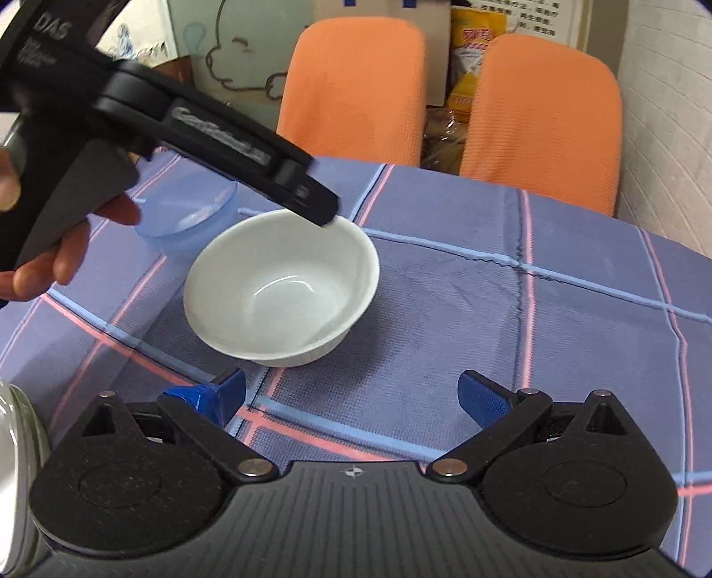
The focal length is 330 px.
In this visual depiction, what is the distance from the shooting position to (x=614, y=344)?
0.606ft

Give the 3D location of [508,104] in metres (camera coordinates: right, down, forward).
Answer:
(0.321, -0.397, 0.571)

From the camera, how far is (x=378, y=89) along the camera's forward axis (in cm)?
61.9

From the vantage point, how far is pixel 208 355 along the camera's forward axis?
0.652 feet

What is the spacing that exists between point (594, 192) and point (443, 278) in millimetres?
631

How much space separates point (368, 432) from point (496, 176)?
666 mm

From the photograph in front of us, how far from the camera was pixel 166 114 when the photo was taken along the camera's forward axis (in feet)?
0.260

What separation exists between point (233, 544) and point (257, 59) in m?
1.550

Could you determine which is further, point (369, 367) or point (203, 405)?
point (369, 367)

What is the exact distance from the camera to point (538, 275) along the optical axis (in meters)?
0.230

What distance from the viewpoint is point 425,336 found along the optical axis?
20.3 cm

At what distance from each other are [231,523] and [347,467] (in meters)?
0.025

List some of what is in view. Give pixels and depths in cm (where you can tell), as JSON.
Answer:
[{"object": "white bowl", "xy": [285, 290], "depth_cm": 22.7}, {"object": "clear blue bowl", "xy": [191, 214]}, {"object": "steel bowl", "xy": [13, 467]}]

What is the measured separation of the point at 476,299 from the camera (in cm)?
21.8

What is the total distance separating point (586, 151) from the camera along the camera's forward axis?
1.815 ft

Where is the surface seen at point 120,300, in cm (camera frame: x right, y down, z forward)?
(-20.4, 0.8, 23.2)

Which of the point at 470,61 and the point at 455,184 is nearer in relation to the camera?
the point at 455,184

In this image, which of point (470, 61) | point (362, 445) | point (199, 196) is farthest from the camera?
point (470, 61)
